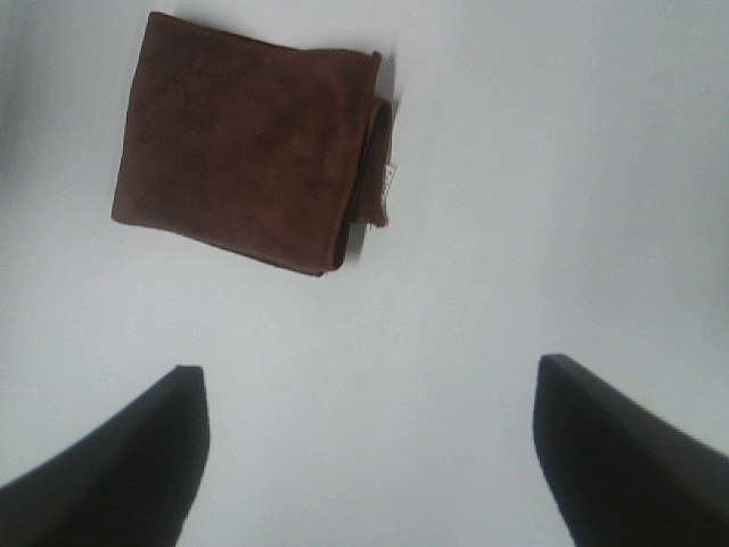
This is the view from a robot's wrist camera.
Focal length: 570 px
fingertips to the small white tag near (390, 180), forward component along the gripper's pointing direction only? Around 23.5 centimeters.
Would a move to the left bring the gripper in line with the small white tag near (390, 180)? Nope.
